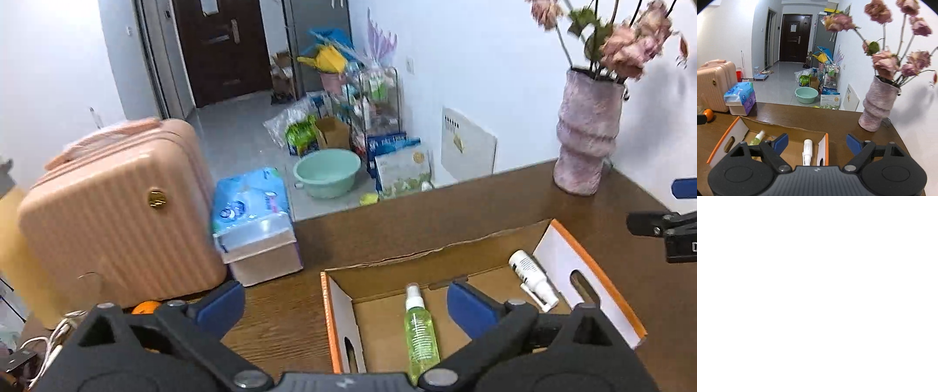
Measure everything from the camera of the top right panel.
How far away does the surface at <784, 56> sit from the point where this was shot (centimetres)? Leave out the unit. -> 409.8
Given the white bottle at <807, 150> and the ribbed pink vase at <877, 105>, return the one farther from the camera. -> ribbed pink vase
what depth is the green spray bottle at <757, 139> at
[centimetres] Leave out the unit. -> 31.5
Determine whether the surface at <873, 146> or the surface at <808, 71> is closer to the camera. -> surface at <873, 146>
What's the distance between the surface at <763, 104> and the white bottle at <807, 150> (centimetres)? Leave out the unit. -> 35.7
